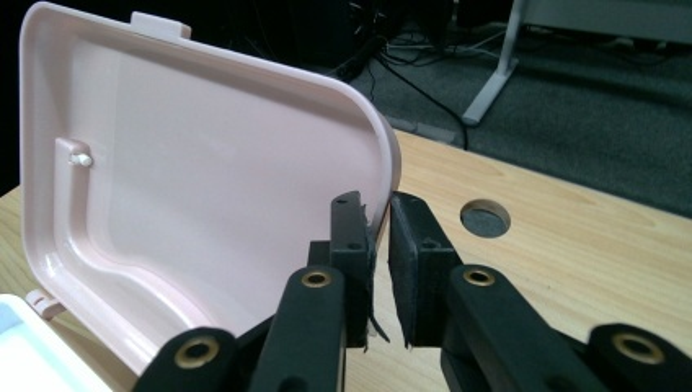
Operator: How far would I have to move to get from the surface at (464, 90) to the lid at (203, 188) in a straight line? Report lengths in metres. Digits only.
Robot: 1.527
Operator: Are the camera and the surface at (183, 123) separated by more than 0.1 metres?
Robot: Yes
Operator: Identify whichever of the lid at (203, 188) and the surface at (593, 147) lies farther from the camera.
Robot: surface at (593, 147)
